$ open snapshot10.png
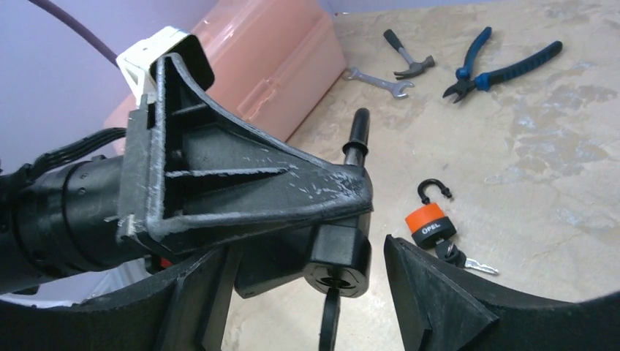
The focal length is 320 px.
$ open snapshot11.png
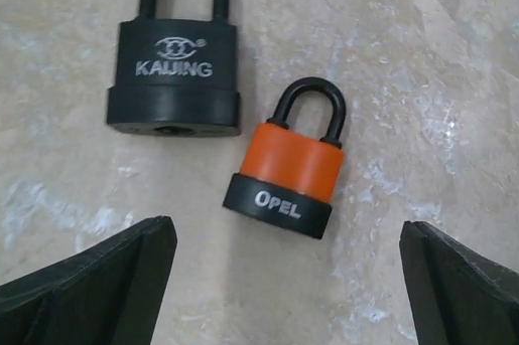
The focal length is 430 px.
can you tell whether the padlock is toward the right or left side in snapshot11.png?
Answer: Left
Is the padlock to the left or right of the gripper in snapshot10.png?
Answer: Right
